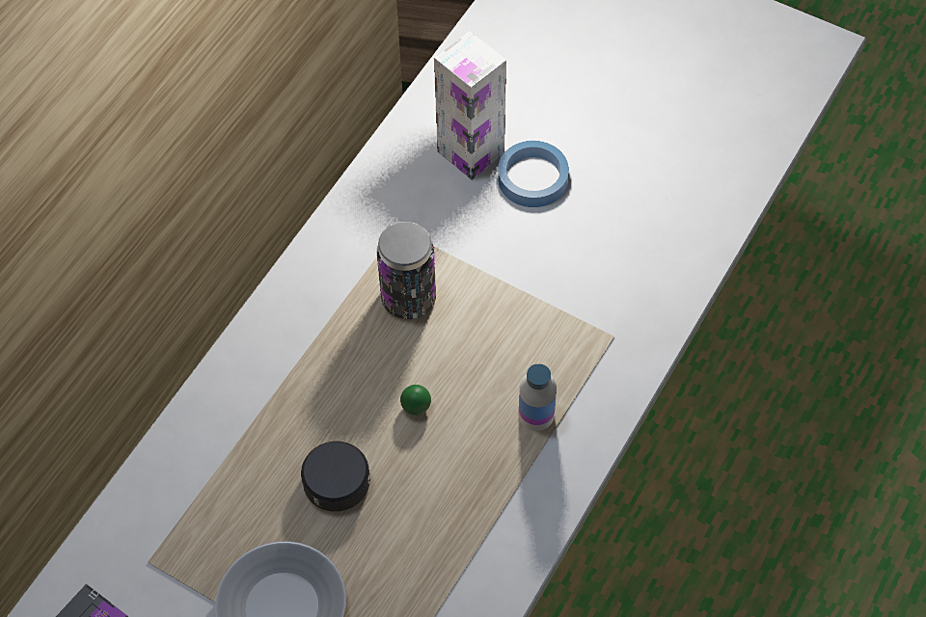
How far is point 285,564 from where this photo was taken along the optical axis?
2050 millimetres

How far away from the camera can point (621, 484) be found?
3.07 meters

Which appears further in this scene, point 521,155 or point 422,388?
point 521,155

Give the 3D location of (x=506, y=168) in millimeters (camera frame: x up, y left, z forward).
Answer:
(198, -62, 2357)

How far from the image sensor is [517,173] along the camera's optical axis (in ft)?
7.78

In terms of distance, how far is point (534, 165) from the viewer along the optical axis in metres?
2.38

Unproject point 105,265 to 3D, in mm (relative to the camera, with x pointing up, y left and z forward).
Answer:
(64, 537, 2514)

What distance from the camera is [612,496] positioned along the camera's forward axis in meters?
3.06

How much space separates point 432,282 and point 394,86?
1116 mm

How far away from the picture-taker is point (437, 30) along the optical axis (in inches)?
129.06

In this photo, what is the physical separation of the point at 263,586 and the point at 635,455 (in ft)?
3.94

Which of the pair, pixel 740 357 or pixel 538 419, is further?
pixel 740 357

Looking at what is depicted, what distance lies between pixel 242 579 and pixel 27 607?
263 millimetres

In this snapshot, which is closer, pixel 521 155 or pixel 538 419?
pixel 538 419

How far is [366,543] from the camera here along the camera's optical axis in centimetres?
207.3

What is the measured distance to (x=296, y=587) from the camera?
6.690ft

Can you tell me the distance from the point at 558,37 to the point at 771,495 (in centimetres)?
101.8
